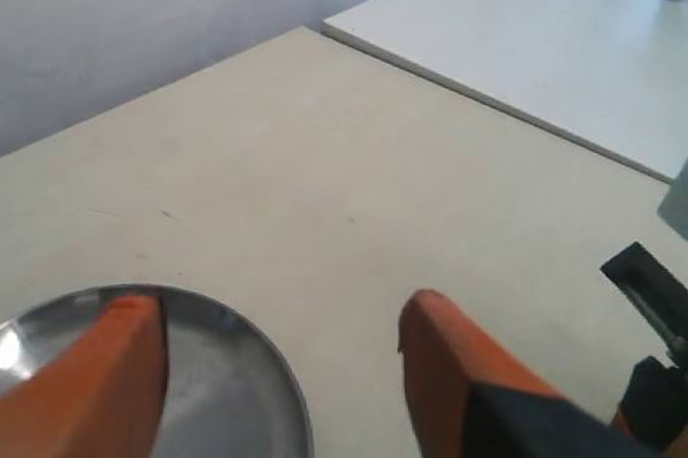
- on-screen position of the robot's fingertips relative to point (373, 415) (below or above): Above.
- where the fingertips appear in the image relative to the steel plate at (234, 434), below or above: Above.
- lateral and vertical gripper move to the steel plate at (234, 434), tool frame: 3.6 centimeters to the left, 24.3 centimeters down.
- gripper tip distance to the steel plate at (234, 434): 33.5 centimeters.
